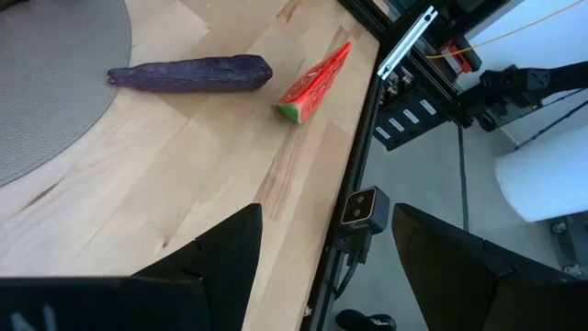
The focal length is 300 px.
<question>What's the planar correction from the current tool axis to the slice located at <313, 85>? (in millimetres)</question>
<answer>8 mm right and 29 mm up</answer>
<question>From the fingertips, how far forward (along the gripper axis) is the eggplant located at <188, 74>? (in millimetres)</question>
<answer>~197 mm</answer>
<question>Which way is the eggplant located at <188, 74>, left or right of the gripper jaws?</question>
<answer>left</answer>
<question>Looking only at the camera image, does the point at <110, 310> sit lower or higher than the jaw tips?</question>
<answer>lower</answer>
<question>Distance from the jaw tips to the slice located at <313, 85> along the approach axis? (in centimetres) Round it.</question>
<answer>~25 cm</answer>
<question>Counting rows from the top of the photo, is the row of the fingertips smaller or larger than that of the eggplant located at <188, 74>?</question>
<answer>larger</answer>
